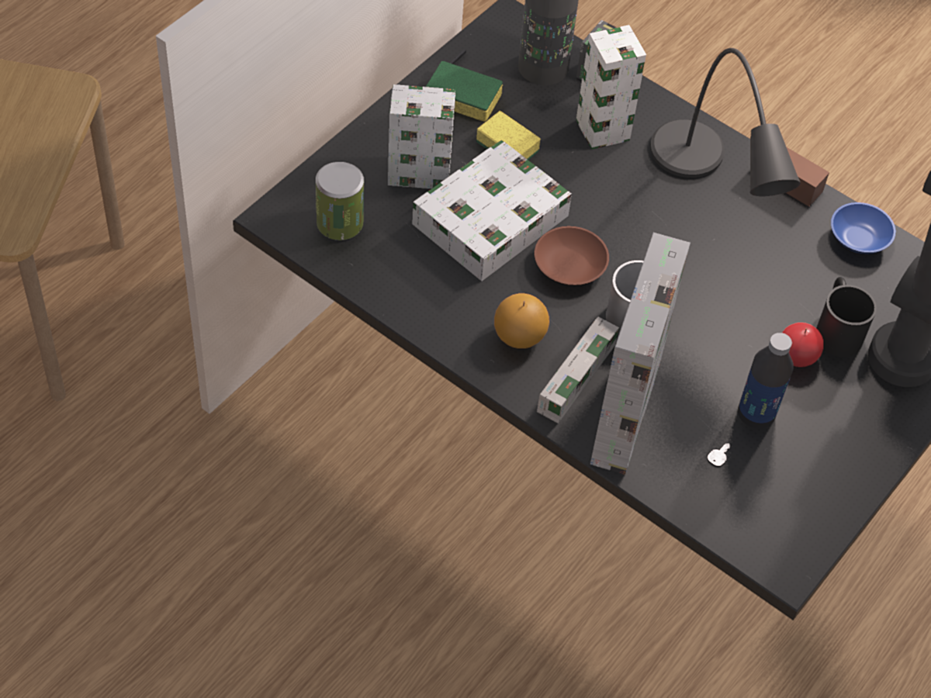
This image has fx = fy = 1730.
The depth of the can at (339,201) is 8.7 ft.
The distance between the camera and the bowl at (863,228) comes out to 9.2 ft.
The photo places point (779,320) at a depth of 8.9 ft.
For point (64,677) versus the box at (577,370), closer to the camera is the box at (577,370).
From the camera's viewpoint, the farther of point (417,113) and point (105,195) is point (105,195).
